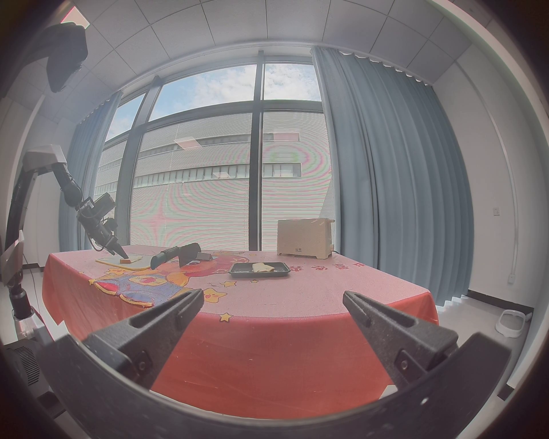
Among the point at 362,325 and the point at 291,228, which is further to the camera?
the point at 291,228

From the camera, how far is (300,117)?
1.126 meters

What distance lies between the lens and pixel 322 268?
1.389ft

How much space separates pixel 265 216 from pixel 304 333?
956 millimetres

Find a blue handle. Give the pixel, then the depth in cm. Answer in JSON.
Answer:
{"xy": [175, 254], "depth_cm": 36.3}

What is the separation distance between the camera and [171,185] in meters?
1.177

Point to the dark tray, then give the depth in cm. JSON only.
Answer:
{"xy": [240, 272], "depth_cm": 35.5}

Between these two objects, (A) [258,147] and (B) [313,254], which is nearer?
(B) [313,254]

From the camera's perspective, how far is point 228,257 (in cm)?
58.3

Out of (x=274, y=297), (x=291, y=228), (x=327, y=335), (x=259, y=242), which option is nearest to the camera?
(x=327, y=335)

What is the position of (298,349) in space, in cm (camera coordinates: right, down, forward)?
(3.3, 17.9, 16.5)

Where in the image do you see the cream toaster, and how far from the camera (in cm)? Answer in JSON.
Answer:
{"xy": [305, 237], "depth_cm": 59.4}

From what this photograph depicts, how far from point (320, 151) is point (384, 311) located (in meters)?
1.244

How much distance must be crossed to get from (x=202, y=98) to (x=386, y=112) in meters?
1.784

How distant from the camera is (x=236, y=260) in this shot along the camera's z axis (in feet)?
1.775

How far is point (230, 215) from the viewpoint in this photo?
113.5cm

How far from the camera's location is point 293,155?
1113 millimetres

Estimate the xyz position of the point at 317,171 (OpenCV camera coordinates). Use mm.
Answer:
(333, -376, 1099)

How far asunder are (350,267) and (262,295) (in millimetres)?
297

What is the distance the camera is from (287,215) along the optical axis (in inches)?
43.55
